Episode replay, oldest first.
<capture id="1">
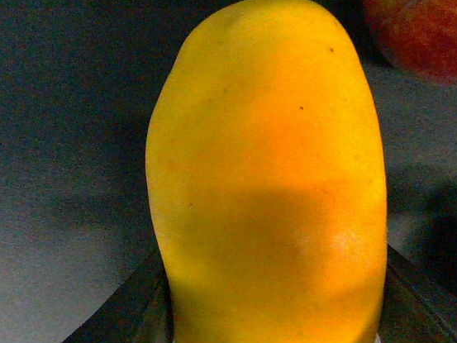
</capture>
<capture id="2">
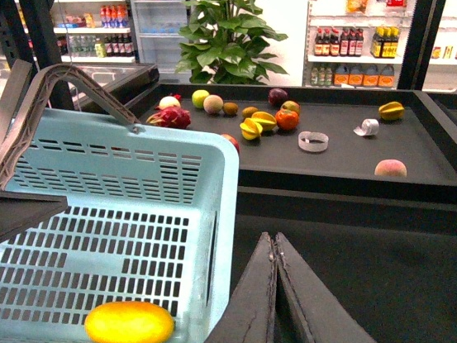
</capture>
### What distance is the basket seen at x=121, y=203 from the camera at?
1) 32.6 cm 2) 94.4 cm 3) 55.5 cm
3

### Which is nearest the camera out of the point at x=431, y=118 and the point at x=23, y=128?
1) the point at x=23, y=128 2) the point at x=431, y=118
1

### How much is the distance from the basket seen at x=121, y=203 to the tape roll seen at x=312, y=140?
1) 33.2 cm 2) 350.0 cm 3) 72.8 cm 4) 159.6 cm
3

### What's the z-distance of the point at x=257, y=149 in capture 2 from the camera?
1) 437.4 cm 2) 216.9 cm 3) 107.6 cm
3

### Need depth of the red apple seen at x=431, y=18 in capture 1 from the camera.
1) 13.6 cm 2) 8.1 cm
2

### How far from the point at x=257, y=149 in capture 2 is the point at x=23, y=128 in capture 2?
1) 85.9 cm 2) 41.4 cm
1

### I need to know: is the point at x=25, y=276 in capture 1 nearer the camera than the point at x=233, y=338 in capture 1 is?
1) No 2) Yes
1

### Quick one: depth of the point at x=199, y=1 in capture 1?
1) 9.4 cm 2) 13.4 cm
2

